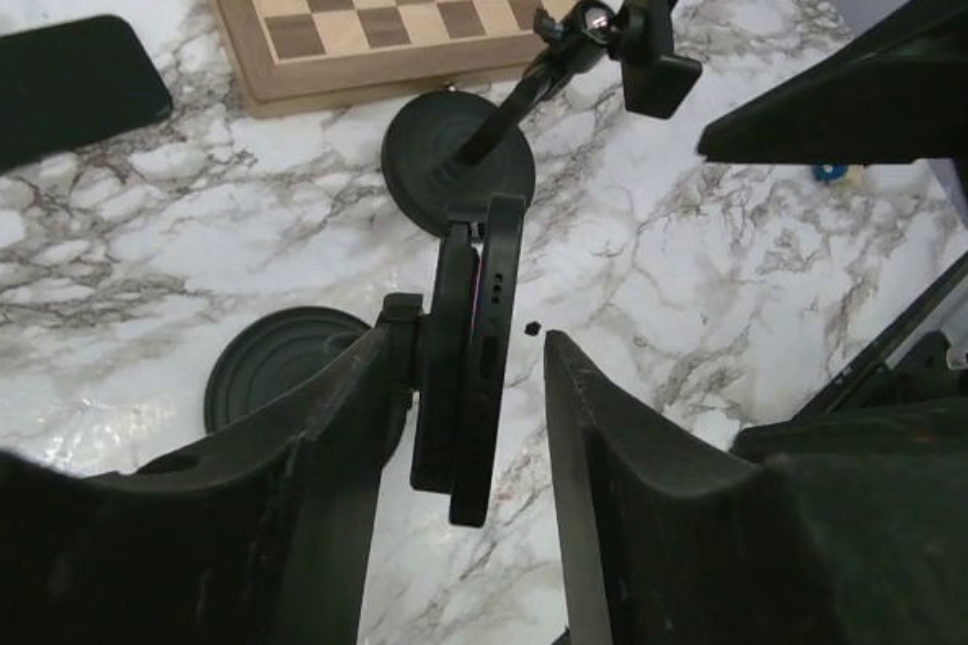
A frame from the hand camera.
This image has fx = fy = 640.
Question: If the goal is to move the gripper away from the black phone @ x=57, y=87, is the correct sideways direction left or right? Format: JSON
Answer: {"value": "right"}

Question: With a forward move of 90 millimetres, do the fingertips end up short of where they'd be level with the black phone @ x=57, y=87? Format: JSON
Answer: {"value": true}

